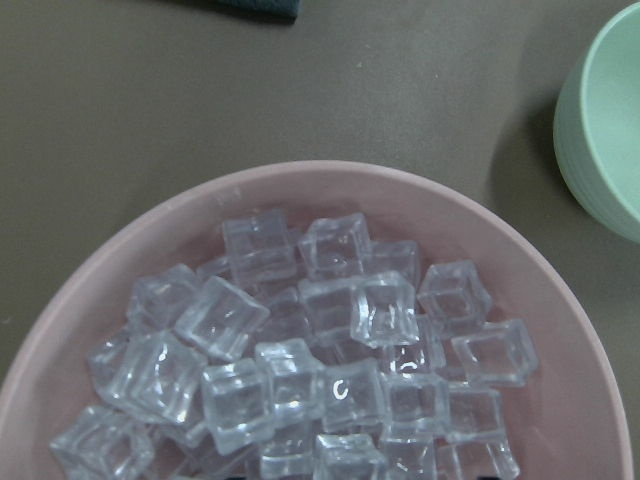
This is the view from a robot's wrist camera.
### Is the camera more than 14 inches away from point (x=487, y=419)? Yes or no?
no

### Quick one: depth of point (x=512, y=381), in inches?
6.9 inches

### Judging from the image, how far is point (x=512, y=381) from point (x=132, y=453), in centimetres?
14.1 centimetres

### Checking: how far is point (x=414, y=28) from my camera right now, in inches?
10.7 inches

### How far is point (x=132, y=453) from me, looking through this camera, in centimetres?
16.0 centimetres

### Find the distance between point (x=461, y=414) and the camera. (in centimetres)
18.1 centimetres

